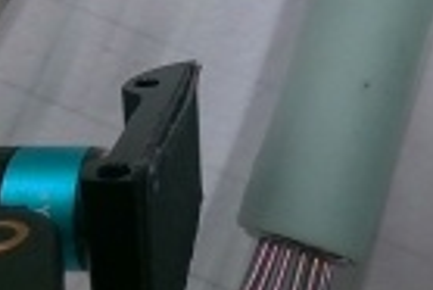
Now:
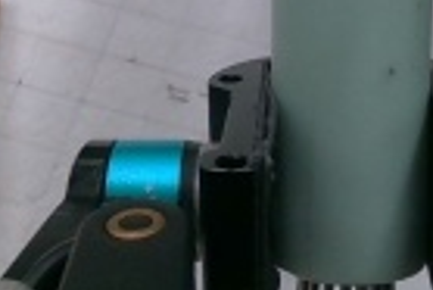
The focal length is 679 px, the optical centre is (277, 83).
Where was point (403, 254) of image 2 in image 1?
on the gripper
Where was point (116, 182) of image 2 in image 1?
on the gripper
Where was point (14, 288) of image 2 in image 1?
on the gripper
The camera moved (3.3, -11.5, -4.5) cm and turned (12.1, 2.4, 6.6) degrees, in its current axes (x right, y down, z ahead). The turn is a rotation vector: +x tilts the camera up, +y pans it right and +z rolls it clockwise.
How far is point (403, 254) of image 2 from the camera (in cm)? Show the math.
Match in image 1: it moves with the camera, so can't triangulate
Depth by eye: about 9.1 cm
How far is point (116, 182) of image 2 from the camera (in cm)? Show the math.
Match in image 1: it moves with the camera, so can't triangulate
Depth by eye: about 8.2 cm
